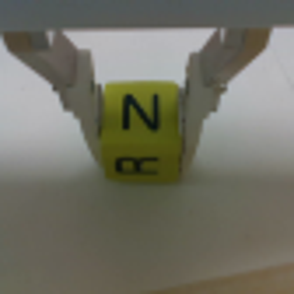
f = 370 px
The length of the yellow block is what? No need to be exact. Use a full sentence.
Along its longest axis, the yellow block measures 4 cm.
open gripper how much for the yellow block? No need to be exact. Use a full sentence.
Width-wise, the yellow block comes in at 3 cm.
